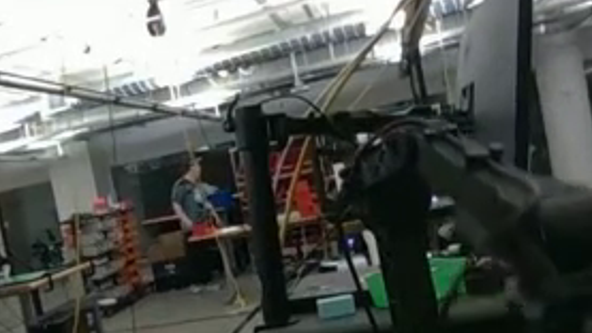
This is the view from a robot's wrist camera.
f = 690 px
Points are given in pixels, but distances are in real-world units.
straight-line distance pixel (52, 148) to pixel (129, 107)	64.5 cm
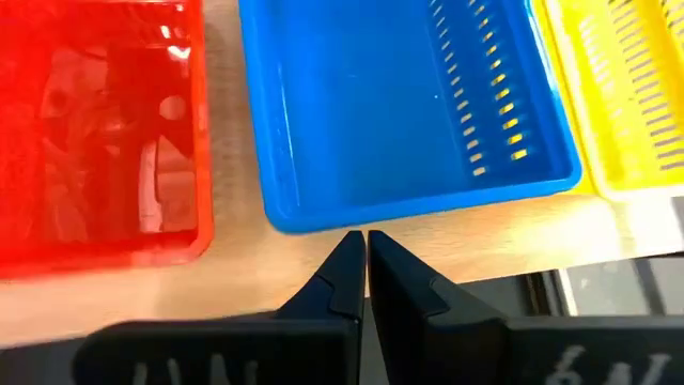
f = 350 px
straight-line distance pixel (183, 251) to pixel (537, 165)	13.7 cm
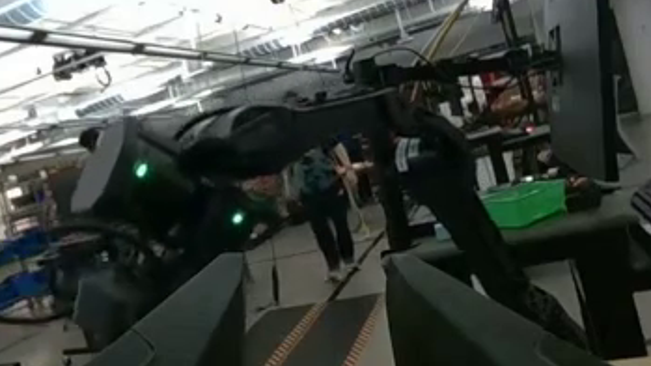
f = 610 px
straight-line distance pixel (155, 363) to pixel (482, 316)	4.2 cm
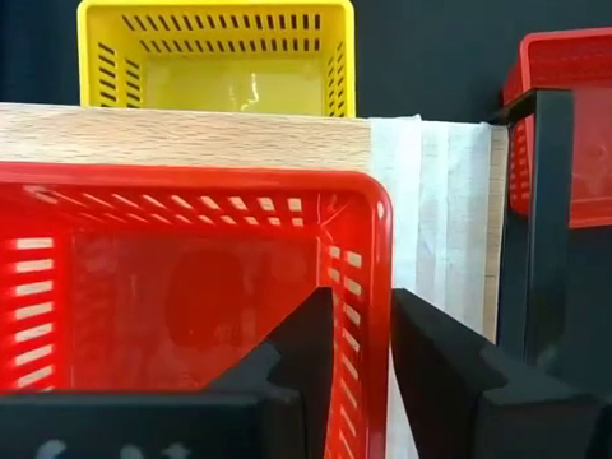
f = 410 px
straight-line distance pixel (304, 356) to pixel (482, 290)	9.3 cm
